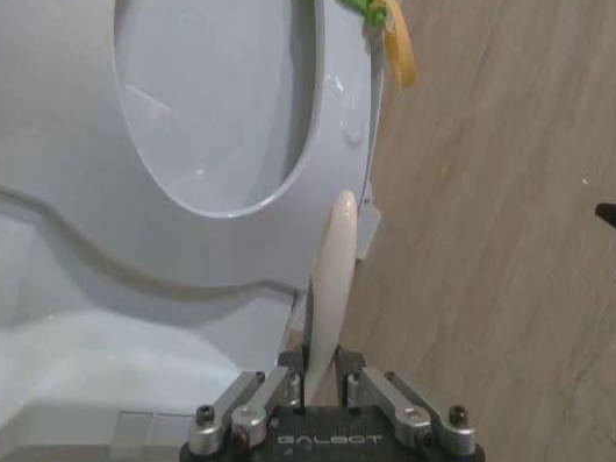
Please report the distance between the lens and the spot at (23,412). 29.0 centimetres
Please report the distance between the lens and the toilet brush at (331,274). 16.7 centimetres
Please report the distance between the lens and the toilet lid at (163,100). 35.2 centimetres
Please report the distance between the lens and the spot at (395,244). 76.3 centimetres
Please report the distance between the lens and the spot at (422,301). 69.0 centimetres
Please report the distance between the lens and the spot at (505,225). 61.9 centimetres
